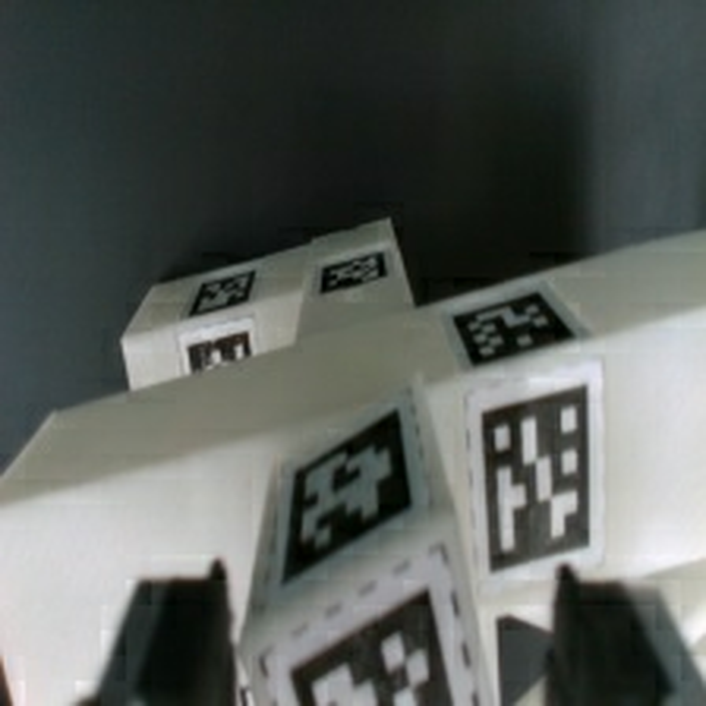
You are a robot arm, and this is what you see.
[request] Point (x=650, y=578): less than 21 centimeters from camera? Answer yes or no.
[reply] Yes
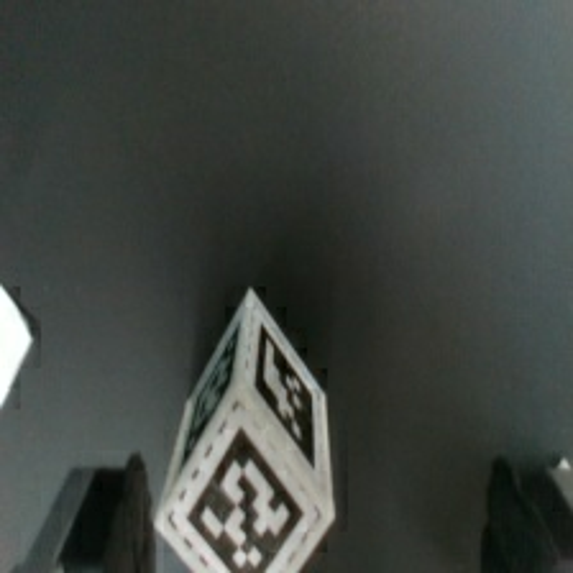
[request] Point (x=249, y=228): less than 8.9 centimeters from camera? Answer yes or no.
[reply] No
